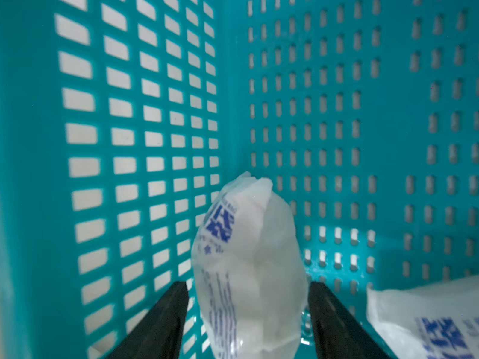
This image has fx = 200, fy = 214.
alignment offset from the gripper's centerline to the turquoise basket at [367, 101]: Right by 69 mm and up by 73 mm
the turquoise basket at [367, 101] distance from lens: 115 mm
